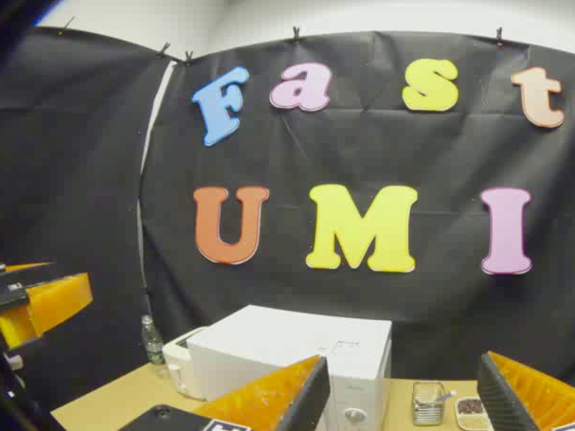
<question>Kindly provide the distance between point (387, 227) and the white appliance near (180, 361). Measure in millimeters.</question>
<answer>763 millimeters</answer>
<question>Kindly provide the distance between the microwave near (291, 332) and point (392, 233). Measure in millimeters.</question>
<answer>492 millimeters</answer>
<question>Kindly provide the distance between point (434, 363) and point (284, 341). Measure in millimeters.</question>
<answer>590 millimeters</answer>
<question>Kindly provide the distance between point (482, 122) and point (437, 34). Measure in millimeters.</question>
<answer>455 millimeters</answer>
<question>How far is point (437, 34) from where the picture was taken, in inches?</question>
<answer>34 inches</answer>
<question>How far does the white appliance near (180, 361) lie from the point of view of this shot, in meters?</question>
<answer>0.66 meters</answer>
